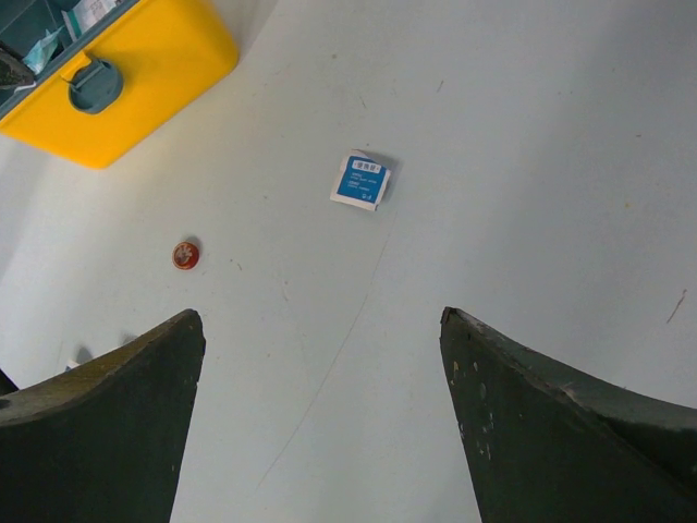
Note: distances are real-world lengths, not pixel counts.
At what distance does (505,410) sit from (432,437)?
28.0 cm

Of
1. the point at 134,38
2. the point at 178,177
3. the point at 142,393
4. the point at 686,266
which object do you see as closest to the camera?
the point at 142,393

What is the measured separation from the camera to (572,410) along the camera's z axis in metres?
0.074

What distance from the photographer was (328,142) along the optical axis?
0.423m

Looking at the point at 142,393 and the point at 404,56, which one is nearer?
the point at 142,393

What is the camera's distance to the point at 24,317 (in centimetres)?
49.1

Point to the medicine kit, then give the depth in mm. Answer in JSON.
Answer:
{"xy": [141, 67], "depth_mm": 402}

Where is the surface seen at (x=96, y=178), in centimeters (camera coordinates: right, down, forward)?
(-27.5, -9.1, 49.4)

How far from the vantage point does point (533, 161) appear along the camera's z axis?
1.217ft

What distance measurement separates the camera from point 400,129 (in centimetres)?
40.6

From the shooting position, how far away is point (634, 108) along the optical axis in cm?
35.7

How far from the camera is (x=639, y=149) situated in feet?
1.153

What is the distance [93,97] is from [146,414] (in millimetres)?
367

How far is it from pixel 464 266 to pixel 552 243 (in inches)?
2.59

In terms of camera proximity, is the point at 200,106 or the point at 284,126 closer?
the point at 284,126

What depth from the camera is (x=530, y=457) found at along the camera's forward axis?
0.088 m

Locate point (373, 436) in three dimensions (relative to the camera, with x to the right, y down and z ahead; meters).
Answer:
(0.019, 0.138, 0.370)

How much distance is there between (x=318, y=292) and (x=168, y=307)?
0.154 metres
